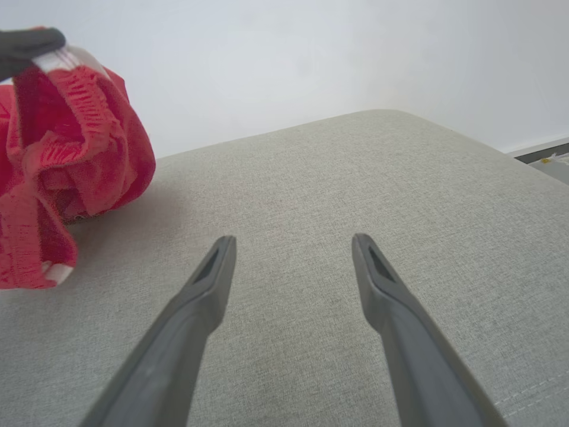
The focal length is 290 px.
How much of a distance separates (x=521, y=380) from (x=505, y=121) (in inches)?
34.23

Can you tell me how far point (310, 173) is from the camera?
337 millimetres

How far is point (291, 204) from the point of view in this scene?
0.956 feet

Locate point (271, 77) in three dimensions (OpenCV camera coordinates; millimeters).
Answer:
(-25, -289, 640)

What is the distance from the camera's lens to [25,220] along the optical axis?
20.6 cm

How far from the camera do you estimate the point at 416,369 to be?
0.198 feet

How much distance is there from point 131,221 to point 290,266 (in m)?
0.18

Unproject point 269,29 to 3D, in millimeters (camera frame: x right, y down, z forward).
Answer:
(-28, -364, 601)

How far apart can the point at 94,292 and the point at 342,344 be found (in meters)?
0.20

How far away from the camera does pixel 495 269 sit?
7.75 inches

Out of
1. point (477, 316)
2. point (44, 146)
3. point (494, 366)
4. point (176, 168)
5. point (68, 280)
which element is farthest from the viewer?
point (176, 168)

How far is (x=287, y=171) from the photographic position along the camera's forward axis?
0.35 m

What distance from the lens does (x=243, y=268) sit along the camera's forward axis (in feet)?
0.77

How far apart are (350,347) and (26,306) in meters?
0.27

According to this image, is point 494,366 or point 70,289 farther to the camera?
point 70,289

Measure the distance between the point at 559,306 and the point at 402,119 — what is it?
0.38 metres

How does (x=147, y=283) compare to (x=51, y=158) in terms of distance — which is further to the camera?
(x=147, y=283)

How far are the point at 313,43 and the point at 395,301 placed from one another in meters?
0.67

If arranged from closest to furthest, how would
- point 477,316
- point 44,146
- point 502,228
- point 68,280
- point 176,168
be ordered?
point 477,316
point 44,146
point 502,228
point 68,280
point 176,168

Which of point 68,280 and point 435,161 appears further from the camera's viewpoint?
point 435,161

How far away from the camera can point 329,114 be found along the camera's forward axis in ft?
2.28

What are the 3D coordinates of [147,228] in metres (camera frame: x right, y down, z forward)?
(-0.136, 0.015, 0.296)

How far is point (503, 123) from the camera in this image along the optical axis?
77.8cm
